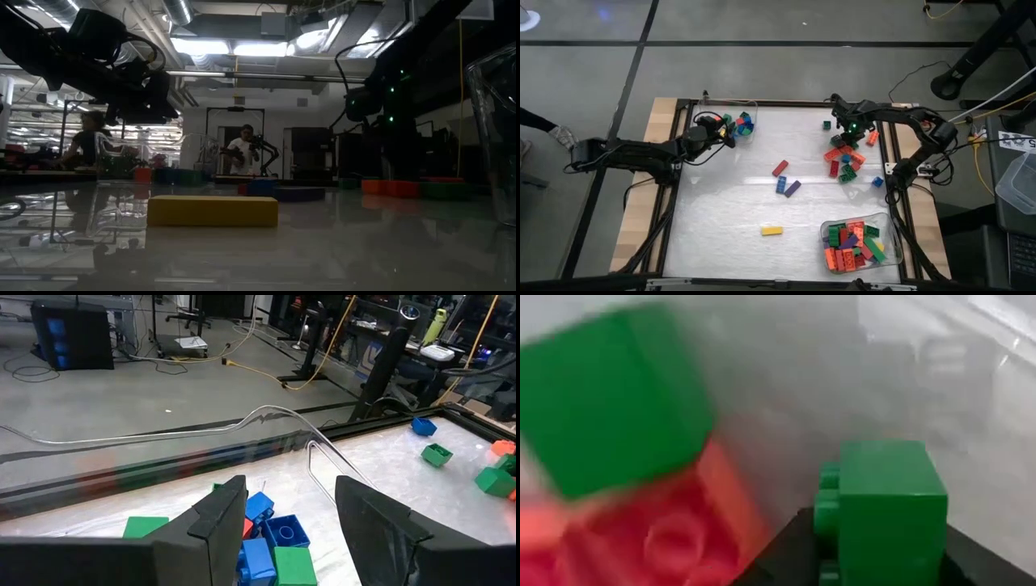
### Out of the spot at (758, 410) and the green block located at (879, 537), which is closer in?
the green block located at (879, 537)

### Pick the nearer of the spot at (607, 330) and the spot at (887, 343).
the spot at (607, 330)

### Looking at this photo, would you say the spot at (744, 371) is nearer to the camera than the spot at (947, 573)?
no

